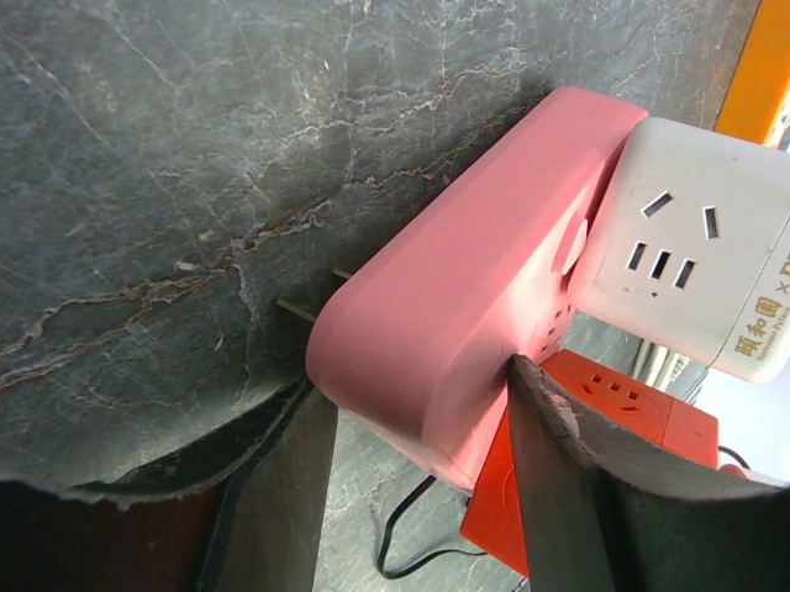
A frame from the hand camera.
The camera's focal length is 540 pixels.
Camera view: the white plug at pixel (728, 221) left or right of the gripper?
My answer: right.
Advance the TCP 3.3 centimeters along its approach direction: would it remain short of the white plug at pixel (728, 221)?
nope
